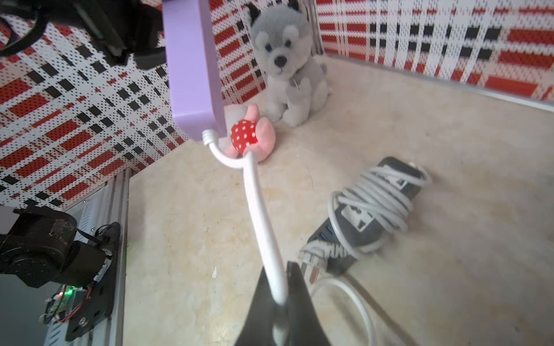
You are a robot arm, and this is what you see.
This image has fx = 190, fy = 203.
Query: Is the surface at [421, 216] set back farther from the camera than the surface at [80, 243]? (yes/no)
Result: no
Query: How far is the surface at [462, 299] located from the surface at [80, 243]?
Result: 56.2 cm
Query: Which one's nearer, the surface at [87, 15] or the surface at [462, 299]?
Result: the surface at [87, 15]
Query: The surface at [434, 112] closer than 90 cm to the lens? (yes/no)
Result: yes
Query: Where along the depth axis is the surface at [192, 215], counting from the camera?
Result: 39.6 cm
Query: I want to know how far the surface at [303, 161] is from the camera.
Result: 39.0 cm
